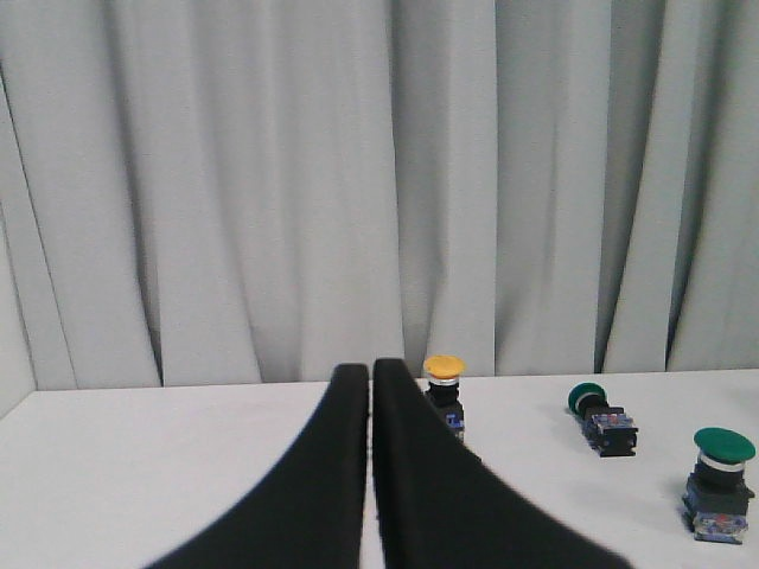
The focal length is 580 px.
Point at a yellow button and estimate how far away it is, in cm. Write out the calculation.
Location: (441, 366)
Edges: (423, 366), (465, 366)
Size in pixels = 465 − 423 = 42 px
Actual size ≈ 3.9 cm
Depth = focal length × actual size ÷ size in pixels = 580 × 3.9 ÷ 42 = 53.9 cm
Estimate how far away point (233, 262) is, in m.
0.641
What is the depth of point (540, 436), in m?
0.563
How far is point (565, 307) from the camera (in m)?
0.669
